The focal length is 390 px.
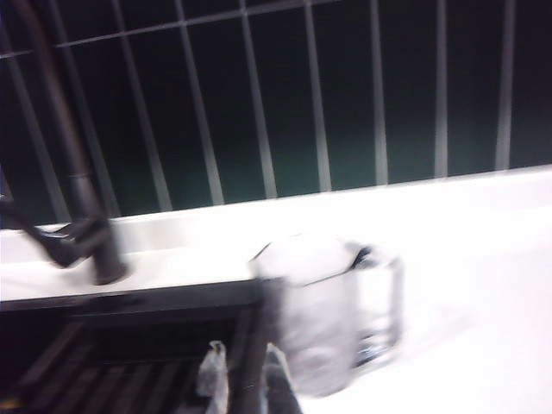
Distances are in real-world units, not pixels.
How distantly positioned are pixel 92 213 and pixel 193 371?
0.732ft

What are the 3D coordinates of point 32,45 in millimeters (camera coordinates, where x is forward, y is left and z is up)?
(419, 266, 171)

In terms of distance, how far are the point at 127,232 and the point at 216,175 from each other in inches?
6.23

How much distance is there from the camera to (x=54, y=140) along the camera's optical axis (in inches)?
21.49

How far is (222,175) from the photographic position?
1.796 feet

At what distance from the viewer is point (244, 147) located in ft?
1.746

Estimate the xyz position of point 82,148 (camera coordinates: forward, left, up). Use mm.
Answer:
(466, 235, 67)

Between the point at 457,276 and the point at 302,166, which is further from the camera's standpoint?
the point at 302,166

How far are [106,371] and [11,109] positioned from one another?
37.5 cm

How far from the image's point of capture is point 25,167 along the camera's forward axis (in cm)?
56.3

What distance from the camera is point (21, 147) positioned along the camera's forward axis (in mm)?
553

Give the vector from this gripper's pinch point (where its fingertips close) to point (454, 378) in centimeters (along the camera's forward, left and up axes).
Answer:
(19.4, -13.7, -9.0)

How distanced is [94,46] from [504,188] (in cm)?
56.2

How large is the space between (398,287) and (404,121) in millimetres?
221

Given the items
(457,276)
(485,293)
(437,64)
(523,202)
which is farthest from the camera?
(523,202)

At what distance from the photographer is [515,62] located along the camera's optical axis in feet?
1.560

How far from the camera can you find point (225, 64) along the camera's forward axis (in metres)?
0.498

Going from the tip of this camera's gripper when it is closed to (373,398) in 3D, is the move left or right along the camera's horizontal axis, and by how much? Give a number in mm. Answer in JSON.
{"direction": "right", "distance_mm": 75}

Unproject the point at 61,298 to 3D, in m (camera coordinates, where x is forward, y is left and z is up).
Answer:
(0.477, 0.266, -0.113)

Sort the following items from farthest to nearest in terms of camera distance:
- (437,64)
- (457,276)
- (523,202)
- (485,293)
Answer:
(523,202)
(437,64)
(457,276)
(485,293)

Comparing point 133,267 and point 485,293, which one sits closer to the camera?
point 485,293

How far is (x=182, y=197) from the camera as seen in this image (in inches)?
22.14

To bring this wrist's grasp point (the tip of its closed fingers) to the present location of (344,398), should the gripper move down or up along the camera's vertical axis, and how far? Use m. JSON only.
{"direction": "down", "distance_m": 0.103}

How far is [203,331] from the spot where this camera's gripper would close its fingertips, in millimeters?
354

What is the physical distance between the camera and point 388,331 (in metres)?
0.347

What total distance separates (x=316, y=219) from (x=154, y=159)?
0.240m
